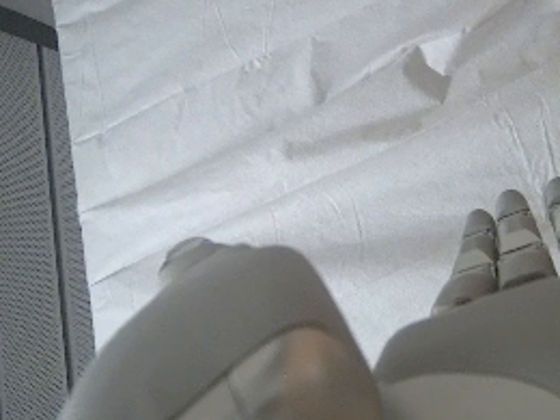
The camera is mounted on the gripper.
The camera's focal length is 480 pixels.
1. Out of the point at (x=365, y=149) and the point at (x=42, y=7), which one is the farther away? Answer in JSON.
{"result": "point at (x=42, y=7)"}
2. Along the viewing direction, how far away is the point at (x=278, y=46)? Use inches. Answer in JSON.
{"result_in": 28.6}
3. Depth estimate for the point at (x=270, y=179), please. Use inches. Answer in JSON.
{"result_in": 26.7}
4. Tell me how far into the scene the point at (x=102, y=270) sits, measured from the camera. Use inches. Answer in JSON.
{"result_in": 33.2}
